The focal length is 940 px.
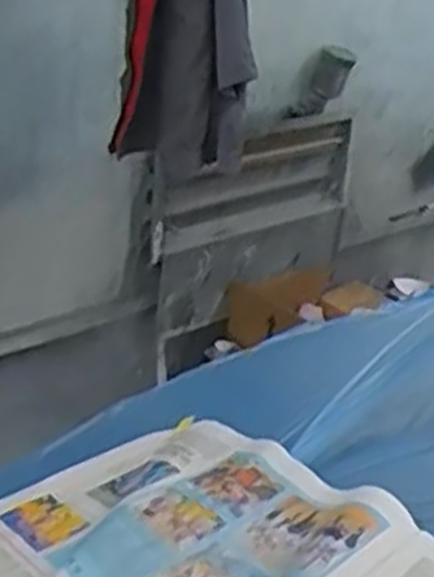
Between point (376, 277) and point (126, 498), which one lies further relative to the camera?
point (376, 277)

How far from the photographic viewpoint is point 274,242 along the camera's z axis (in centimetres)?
254.7

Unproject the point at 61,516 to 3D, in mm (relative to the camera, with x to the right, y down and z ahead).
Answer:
(-149, 220, 935)

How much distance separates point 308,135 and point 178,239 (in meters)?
0.434

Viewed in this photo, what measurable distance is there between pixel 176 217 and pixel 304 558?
5.291 ft

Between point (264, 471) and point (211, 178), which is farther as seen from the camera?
point (211, 178)

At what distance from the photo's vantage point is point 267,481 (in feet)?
3.011

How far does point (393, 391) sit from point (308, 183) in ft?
5.047

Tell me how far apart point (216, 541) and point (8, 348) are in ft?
4.868

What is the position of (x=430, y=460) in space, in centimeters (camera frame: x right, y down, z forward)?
(21.4, 17.2, 92.9)

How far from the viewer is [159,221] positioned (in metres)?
2.316

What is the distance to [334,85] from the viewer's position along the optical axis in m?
2.373

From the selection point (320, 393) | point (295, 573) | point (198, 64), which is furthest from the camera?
point (198, 64)

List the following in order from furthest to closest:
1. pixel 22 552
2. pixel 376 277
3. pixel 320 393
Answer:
pixel 376 277 > pixel 320 393 > pixel 22 552

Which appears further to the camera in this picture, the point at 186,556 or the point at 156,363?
the point at 156,363

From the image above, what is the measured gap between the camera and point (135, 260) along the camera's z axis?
2.327 metres

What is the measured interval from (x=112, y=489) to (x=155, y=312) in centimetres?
147.8

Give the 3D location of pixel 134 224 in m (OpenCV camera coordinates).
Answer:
(-0.195, -0.155, 2.285)

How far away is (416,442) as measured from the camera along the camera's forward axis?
37.52 inches

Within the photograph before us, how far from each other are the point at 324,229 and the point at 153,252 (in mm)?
562

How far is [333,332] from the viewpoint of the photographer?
132.3 centimetres

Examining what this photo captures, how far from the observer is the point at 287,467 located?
935 millimetres

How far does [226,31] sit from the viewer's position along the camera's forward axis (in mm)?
1586
